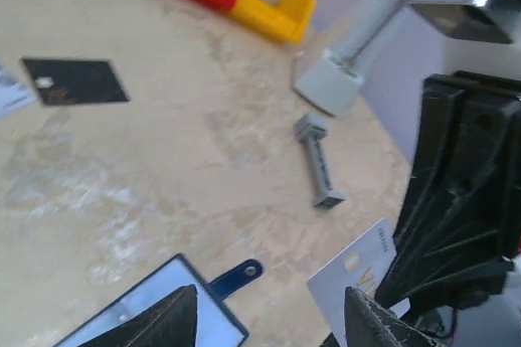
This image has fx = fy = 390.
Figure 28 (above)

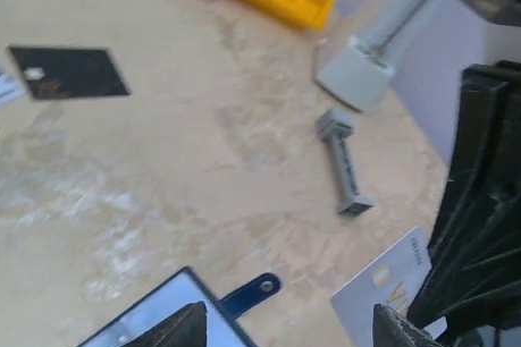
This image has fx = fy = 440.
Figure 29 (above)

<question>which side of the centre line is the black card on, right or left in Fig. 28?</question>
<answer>Left.</answer>
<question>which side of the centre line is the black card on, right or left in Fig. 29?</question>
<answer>Left.</answer>
